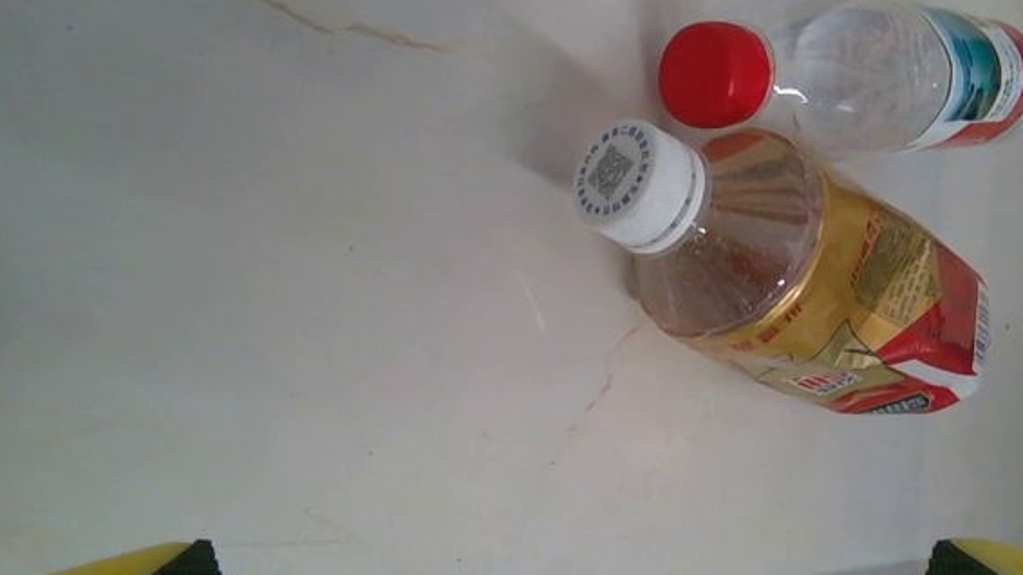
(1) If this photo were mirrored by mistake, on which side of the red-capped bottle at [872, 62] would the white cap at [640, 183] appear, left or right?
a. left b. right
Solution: b
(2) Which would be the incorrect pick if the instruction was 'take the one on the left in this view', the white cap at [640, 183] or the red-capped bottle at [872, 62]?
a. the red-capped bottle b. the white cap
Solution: a
